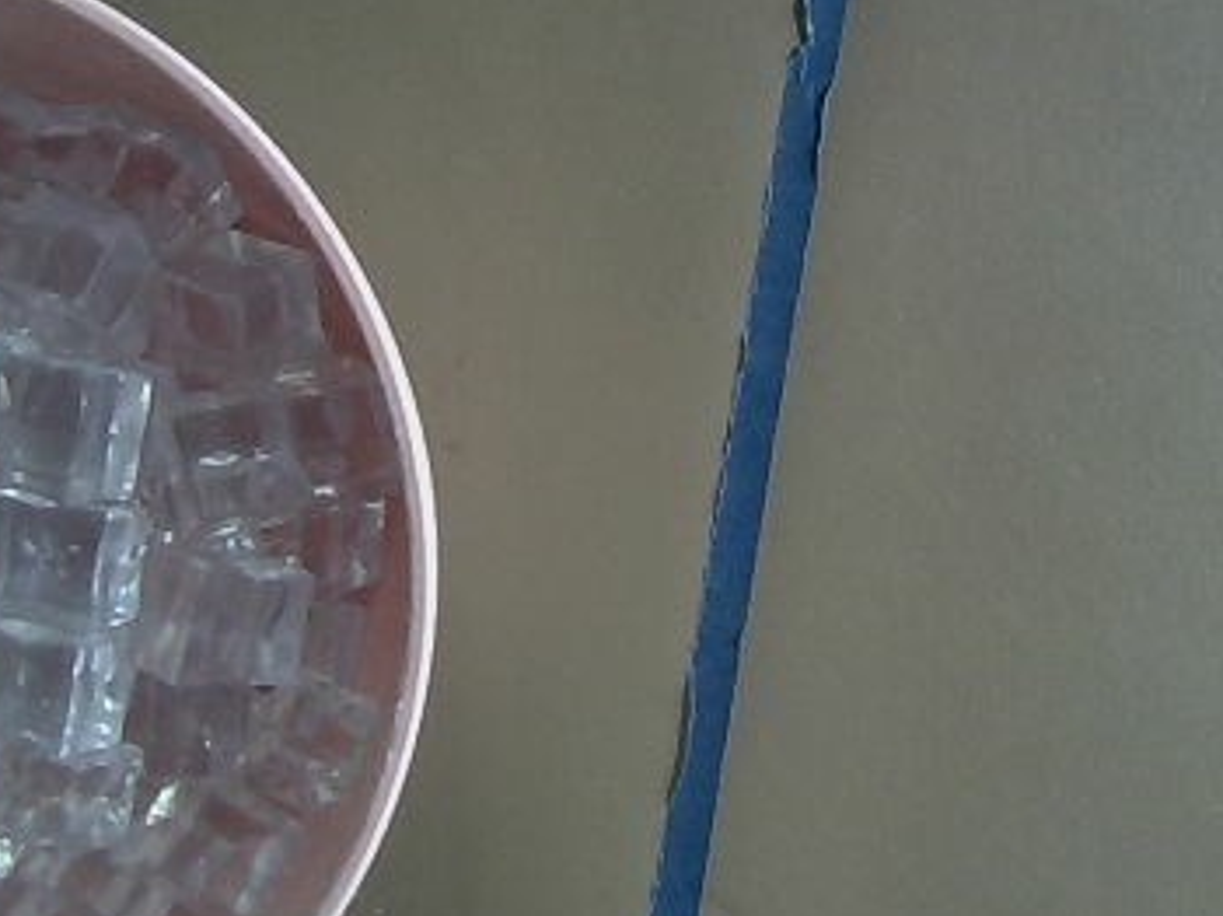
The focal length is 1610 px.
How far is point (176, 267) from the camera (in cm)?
29.7
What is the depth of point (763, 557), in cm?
34.4
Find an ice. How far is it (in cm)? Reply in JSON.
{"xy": [68, 431], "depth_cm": 29.2}
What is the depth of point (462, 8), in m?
0.342
